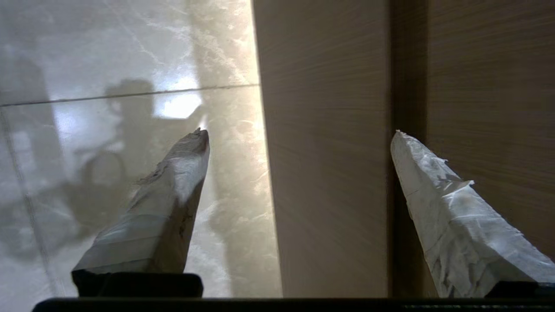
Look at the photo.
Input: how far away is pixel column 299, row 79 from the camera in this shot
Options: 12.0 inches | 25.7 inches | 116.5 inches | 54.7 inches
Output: 12.0 inches
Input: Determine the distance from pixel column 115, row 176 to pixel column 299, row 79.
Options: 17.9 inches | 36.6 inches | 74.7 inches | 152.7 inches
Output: 17.9 inches
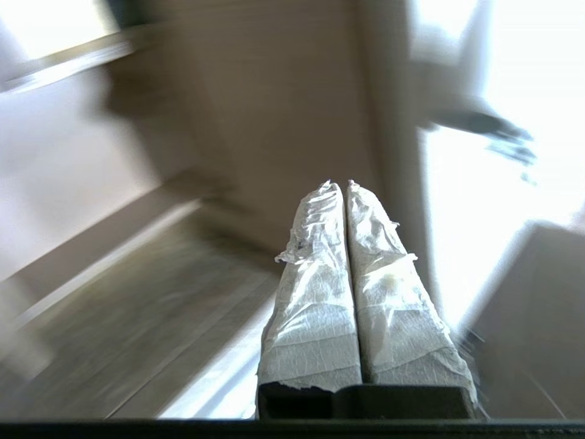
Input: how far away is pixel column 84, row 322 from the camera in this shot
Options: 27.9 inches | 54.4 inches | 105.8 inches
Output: 27.9 inches
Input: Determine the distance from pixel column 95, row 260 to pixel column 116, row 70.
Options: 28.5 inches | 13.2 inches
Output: 13.2 inches
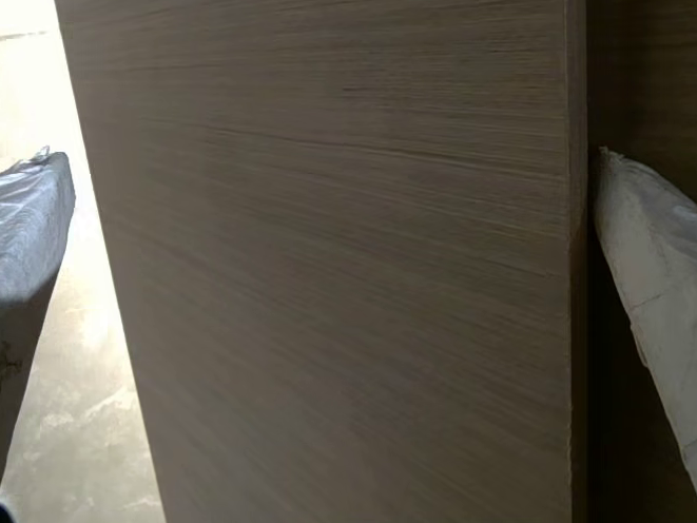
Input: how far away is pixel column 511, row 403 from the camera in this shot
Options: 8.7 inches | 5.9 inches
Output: 5.9 inches
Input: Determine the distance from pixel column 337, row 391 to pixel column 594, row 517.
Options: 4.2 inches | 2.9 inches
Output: 2.9 inches
